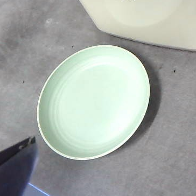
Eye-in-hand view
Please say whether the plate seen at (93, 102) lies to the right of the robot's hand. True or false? false
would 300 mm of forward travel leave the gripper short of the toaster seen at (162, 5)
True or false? false
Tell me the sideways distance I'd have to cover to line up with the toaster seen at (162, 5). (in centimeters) 4.9 cm to the right, roughly.
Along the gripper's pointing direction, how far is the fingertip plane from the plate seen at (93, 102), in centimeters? 26.6 cm or so.
